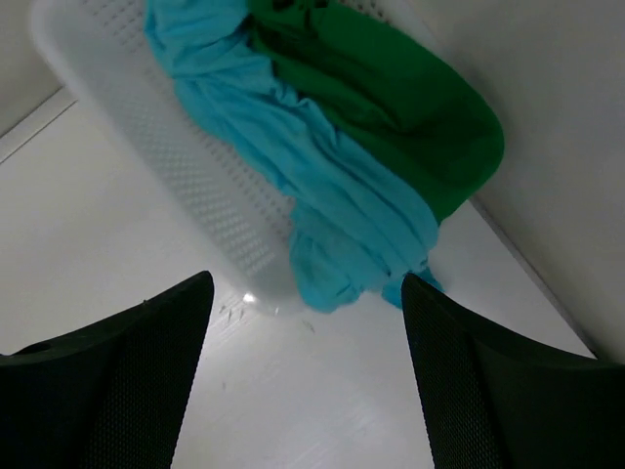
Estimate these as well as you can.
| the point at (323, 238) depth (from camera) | 0.339 m |
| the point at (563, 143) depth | 0.297 m |
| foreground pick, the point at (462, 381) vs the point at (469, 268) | the point at (462, 381) |
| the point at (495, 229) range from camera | 0.457 m |
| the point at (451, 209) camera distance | 0.325 m |
